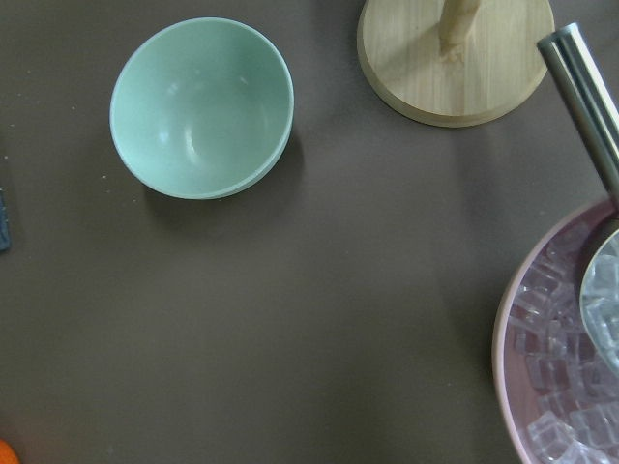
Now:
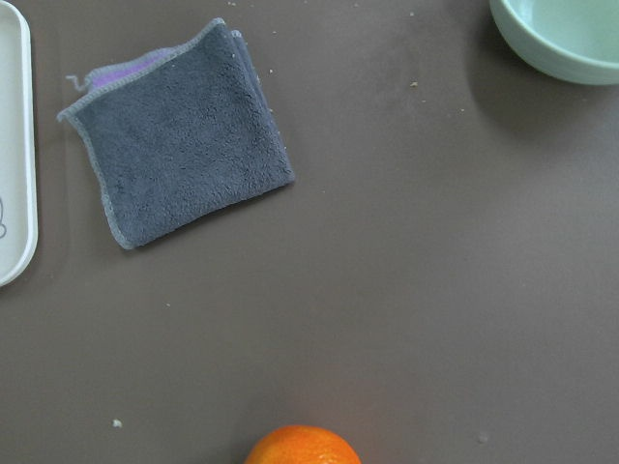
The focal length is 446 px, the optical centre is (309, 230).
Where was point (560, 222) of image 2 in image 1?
[185, 294]
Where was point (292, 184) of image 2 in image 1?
[8, 250]
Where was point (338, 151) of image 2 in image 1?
[43, 225]
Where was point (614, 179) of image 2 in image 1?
[228, 263]
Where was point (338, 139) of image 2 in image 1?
[45, 216]
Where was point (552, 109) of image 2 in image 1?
[196, 205]
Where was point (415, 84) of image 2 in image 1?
[104, 177]
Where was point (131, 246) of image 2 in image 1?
out of view
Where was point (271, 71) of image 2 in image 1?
[7, 157]
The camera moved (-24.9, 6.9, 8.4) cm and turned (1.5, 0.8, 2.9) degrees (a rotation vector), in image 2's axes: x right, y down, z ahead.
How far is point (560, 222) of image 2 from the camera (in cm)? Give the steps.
Same point in image 1: (185, 294)
Lens distortion: small
Without the rotation = (185, 294) rotated by (-1.5, -0.8, -2.9) degrees = (181, 313)
Disparity in x = 181 - 560 = -379 px
Pixels from centre = 181 - 309 = -128 px
Depth = (focal length · move right - pixels from centre · move ahead) / disparity = (446 · (-24.9) - (-128) · 8.4) / (-379) = (-11105.4 - (-1075.2)) / (-379) = -10030.2 / (-379) = 26.5 cm
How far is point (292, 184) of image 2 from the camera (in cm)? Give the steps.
Same point in image 1: (8, 250)
Lens distortion: small
Without the rotation = (8, 250) rotated by (-1.5, -0.8, -2.9) degrees = (0, 278)
Disparity in x = 0 - 292 = -292 px
Pixels from centre = 0 - 309 = -309 px
Depth = (focal length · move right - pixels from centre · move ahead) / disparity = (446 · (-24.9) - (-309) · 8.4) / (-292) = (-11105.4 - (-2595.6)) / (-292) = -8509.8 / (-292) = 29.1 cm
